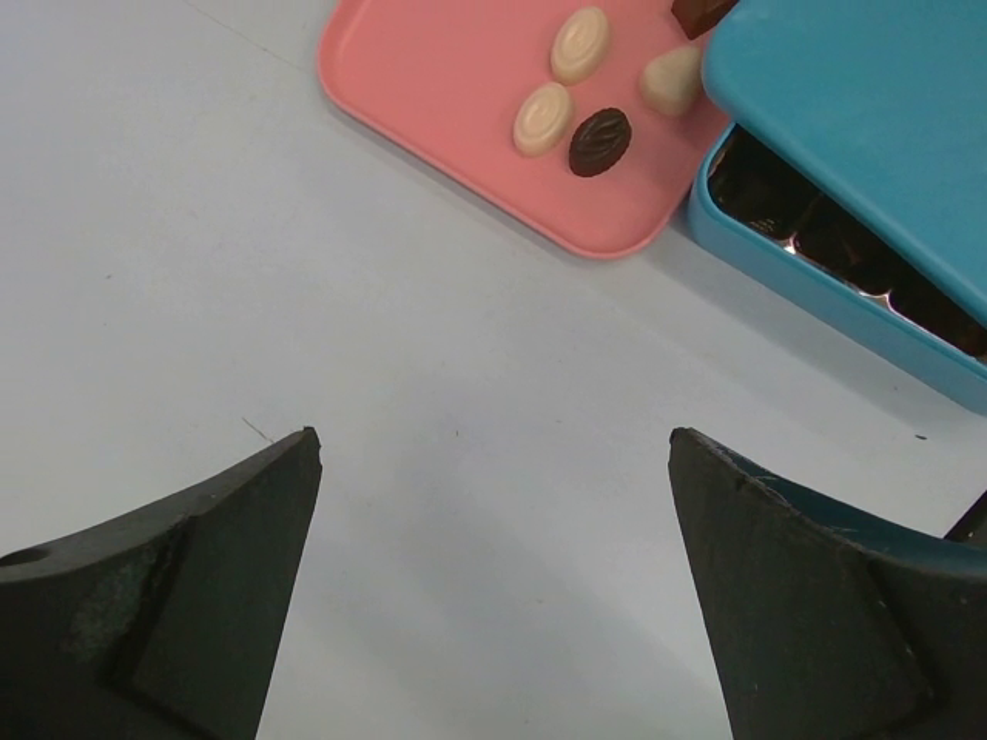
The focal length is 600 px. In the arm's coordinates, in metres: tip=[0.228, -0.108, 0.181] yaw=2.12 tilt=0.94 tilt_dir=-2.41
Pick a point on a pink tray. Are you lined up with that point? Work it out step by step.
Pink tray: pixel (437, 73)
Going straight down, the gripper lands at: (574, 419)
Error right in the picture ≈ -0.072 m
Error up in the picture ≈ 0.192 m
Picture right, in the arm's axes = (cos(yaw), sin(yaw)) = (cos(2.12), sin(2.12)) = (-0.522, 0.853)
Picture up, in the arm's axes = (-sin(yaw), cos(yaw)) = (-0.853, -0.522)
Move = error right × picture right + error up × picture up = -0.072 × (-0.522, 0.853) + 0.192 × (-0.853, -0.522) = (-0.126, -0.162) m
New position = tip + move = (0.228, -0.108) + (-0.126, -0.162) = (0.102, -0.270) m
Length of the move = √((-0.126)² + (-0.162)²) = 0.205 m
Lined up (within 0.02 m)? 0.205 ≥ 0.02, so no
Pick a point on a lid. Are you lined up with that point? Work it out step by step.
Lid: pixel (865, 91)
Going straight down, the gripper lands at: (574, 419)
Error right in the picture ≈ 0.120 m
Error up in the picture ≈ 0.126 m
Picture right, in the arm's axes = (cos(yaw), sin(yaw)) = (cos(2.12), sin(2.12)) = (-0.522, 0.853)
Picture up, in the arm's axes = (-sin(yaw), cos(yaw)) = (-0.853, -0.522)
Move = error right × picture right + error up × picture up = 0.120 × (-0.522, 0.853) + 0.126 × (-0.853, -0.522) = (-0.170, 0.037) m
New position = tip + move = (0.228, -0.108) + (-0.170, 0.037) = (0.058, -0.071) m
Length of the move = √((-0.170)² + 0.037²) = 0.174 m
Lined up (within 0.02 m)? 0.174 ≥ 0.02, so no
